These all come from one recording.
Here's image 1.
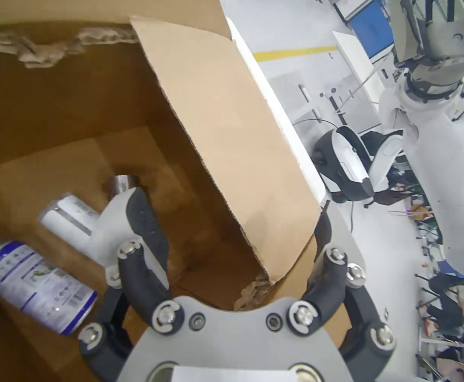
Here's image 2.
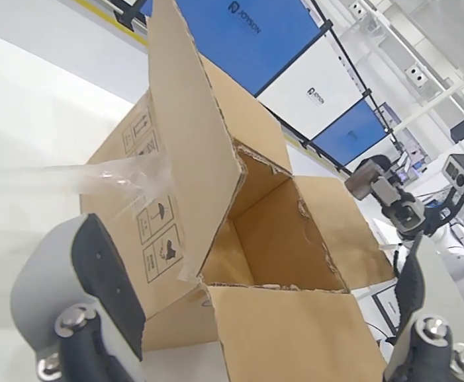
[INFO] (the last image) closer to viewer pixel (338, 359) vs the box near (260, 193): pixel (338, 359)
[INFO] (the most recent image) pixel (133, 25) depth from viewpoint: 2515 mm
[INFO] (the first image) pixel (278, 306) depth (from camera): 61 mm
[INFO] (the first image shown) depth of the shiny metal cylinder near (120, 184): 213 mm
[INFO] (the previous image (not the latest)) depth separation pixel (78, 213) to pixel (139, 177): 74 mm
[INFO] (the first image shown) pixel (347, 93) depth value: 2453 mm
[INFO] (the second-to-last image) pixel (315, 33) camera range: 3036 mm
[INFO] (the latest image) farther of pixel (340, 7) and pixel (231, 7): pixel (340, 7)
